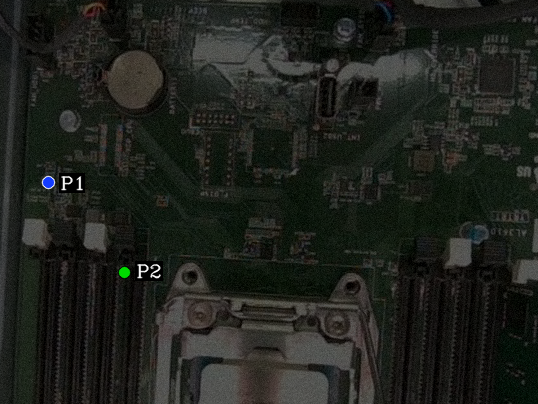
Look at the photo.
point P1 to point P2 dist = 0.04m
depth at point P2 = 0.17m
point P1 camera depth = 0.18m
